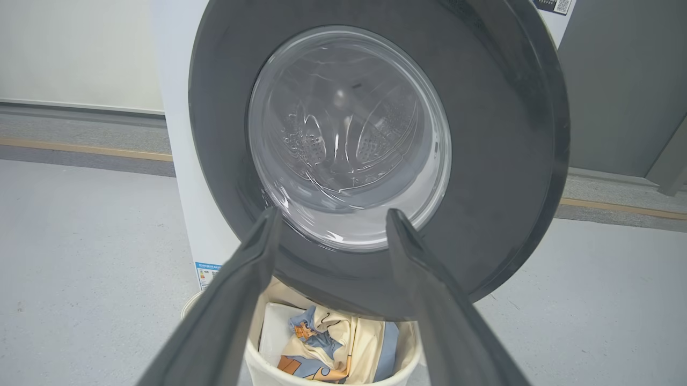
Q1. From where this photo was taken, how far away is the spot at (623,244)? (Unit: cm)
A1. 115.7 centimeters

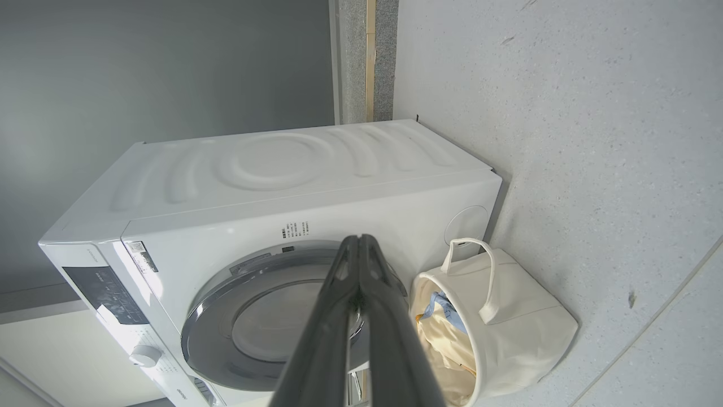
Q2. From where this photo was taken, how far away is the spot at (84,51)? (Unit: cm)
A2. 86.5 centimeters

